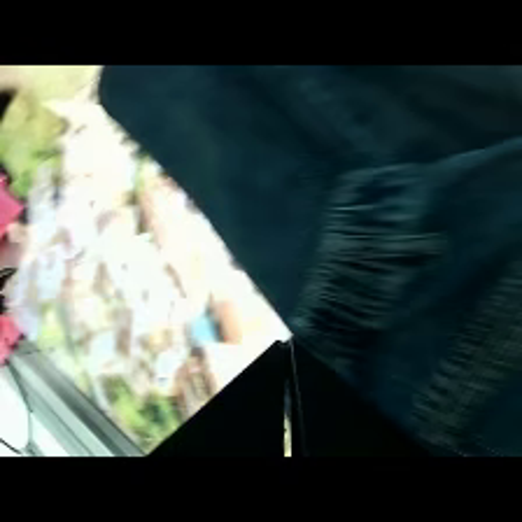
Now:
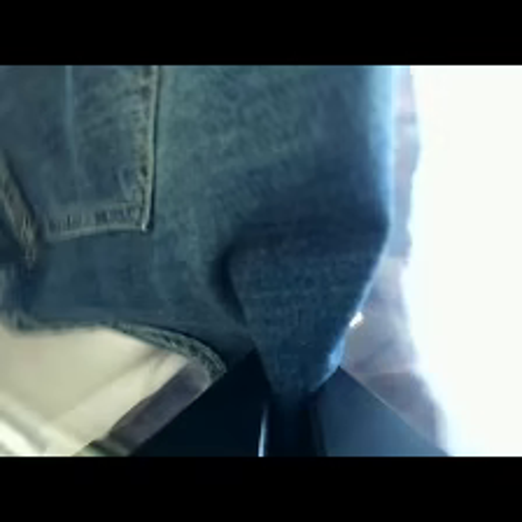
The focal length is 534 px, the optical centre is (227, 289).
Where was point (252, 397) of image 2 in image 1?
on the gripper
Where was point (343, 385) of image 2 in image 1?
on the gripper
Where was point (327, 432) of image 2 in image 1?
on the gripper
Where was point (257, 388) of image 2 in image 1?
on the gripper
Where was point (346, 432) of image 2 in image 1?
on the gripper
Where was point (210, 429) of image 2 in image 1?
on the gripper
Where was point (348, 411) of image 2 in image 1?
on the gripper
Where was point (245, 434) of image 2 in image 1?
on the gripper
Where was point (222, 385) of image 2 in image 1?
on the gripper
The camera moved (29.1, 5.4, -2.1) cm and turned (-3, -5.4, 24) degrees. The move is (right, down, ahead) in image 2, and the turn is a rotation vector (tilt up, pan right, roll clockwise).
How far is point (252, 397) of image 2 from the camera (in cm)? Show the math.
Match in image 1: it moves with the camera, so can't triangulate
Depth by eye ≈ 12.3 cm
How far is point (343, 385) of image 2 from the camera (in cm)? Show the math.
Match in image 1: it moves with the camera, so can't triangulate
Depth by eye ≈ 12.8 cm
